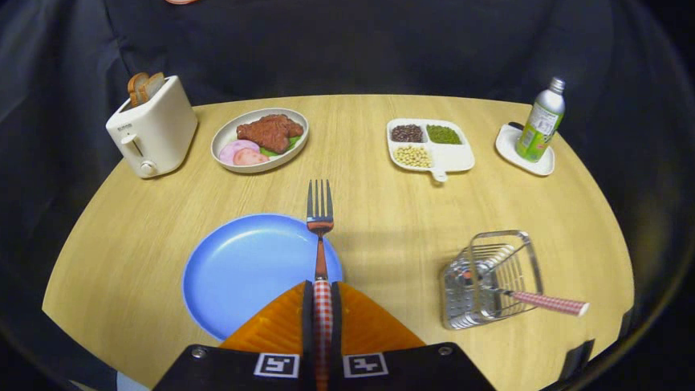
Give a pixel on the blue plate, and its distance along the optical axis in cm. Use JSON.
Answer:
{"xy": [240, 264], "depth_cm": 30.9}

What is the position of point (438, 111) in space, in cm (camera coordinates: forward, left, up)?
(56.4, -21.8, 22.2)

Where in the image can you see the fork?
(320, 216)

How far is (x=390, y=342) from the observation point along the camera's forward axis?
8.5 centimetres

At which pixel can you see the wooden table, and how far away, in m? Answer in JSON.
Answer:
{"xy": [380, 200], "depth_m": 0.389}

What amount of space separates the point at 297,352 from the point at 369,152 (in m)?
0.42

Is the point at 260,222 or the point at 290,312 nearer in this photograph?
the point at 290,312

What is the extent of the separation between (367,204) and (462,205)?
0.14 metres

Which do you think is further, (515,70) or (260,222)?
(515,70)

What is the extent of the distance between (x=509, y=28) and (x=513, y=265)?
26.28 inches

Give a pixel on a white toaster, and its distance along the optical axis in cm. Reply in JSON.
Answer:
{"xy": [153, 128], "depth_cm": 36.4}

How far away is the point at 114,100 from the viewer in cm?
62.2

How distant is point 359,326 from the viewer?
0.319ft

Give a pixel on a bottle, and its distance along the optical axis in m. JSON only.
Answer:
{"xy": [541, 120], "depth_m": 0.337}

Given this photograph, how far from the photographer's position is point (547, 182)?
38.7cm

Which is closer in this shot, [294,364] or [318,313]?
[294,364]

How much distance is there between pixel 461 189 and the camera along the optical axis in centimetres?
39.4

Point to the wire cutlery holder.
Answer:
(493, 276)

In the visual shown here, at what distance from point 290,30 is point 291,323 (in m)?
0.72

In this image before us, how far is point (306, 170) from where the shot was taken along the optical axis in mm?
442

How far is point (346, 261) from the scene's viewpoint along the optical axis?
0.32m

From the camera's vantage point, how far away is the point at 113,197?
16.05 inches

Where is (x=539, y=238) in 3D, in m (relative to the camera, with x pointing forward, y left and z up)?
(0.312, -0.290, -0.078)
